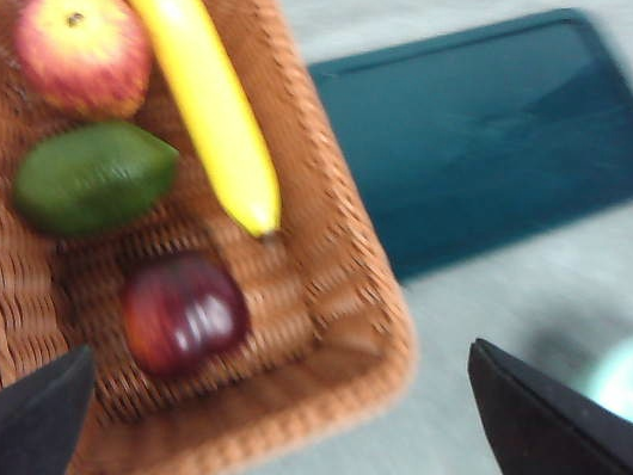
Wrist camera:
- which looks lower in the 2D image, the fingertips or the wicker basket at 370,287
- The fingertips.
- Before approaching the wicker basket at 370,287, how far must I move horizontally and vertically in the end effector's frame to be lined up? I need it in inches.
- 1.8 in right and 2.3 in down.
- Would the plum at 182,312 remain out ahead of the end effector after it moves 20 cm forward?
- Nope.
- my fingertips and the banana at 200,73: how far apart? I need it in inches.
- Roughly 8.9 in.
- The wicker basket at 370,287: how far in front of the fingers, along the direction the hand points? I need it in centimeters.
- Roughly 15.0 cm.
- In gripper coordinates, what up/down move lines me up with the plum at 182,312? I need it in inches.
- 2.2 in down.
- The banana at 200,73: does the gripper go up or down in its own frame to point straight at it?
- Up.
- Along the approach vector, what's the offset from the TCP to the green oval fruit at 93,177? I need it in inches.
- Roughly 6.3 in.
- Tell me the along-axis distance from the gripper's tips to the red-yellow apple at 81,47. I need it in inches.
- Roughly 7.4 in.
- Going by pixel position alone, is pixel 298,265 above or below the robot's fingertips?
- Above.
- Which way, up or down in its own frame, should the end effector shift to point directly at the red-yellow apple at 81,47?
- Up.
